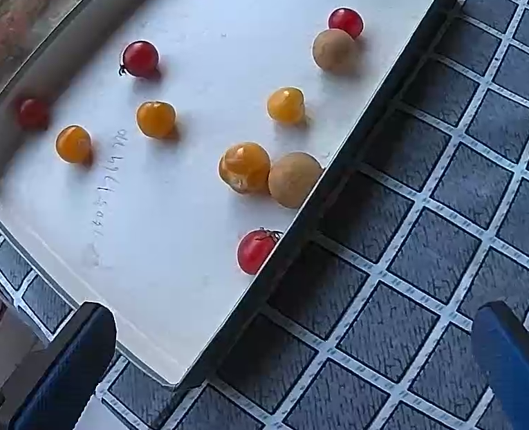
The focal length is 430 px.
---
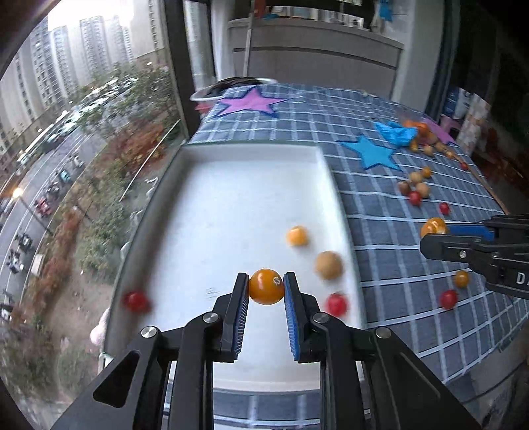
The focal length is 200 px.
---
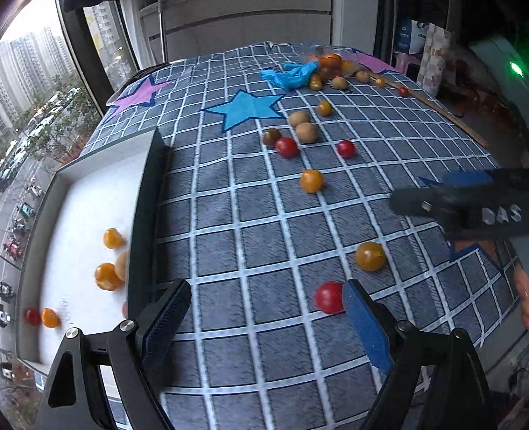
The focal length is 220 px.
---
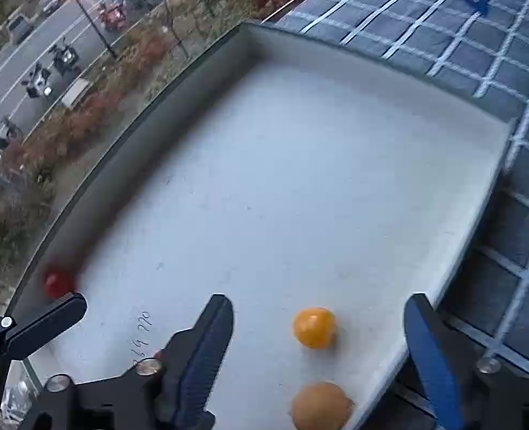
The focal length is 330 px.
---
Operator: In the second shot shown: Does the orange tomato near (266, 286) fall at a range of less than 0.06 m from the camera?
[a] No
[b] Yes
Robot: a
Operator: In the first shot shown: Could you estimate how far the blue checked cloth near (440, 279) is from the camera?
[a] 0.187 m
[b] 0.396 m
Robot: a
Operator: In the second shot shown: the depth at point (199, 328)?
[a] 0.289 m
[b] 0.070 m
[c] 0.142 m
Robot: b
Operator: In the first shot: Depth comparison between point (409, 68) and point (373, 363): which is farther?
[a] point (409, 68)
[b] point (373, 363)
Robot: a
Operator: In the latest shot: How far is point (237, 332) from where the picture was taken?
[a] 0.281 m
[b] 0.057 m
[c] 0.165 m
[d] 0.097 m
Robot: c
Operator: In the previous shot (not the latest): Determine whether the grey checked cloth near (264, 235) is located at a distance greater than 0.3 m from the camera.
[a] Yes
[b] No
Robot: b
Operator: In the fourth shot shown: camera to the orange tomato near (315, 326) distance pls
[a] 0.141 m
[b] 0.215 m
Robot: a
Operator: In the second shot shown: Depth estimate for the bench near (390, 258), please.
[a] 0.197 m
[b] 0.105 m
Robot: a
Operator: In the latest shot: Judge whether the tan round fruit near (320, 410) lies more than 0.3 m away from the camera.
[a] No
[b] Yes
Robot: a
